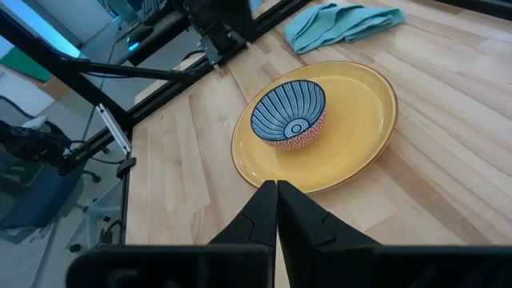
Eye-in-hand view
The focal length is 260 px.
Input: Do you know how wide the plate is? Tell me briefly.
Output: 0.263 m
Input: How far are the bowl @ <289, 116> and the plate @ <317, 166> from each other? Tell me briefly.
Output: ~0.102 m
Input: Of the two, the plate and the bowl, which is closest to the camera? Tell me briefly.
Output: the plate
